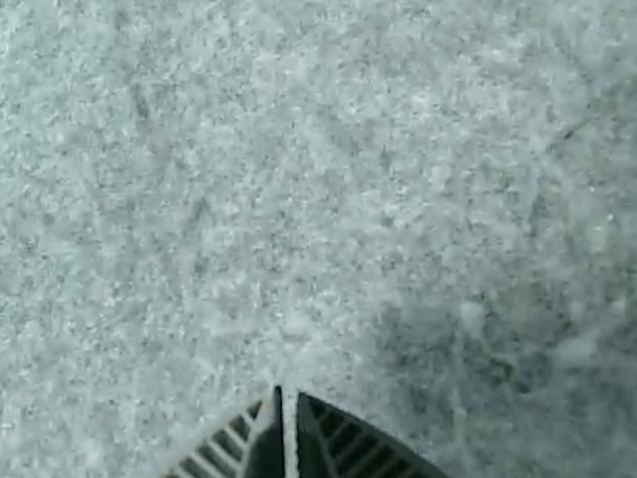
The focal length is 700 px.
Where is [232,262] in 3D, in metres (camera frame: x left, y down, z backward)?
(0.020, 0.006, -0.165)

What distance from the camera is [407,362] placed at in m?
0.144

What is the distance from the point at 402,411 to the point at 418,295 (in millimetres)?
25

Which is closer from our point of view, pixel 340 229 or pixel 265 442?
pixel 265 442

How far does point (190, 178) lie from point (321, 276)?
44 mm

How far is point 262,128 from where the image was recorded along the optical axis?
17.2 cm

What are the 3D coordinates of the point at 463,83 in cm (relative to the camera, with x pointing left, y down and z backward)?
(-3.2, -3.4, -15.7)

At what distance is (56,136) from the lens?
0.194 metres

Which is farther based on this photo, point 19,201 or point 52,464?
point 19,201

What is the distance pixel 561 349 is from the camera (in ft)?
0.440

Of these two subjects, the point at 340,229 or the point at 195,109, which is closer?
the point at 340,229

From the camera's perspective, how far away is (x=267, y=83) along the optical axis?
17.5 cm

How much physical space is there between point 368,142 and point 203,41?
2.18 inches

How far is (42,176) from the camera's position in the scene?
7.58 inches

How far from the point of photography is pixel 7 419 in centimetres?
17.7

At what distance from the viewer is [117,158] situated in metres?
0.185

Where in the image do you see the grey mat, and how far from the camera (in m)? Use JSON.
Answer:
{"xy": [313, 148], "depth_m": 0.166}
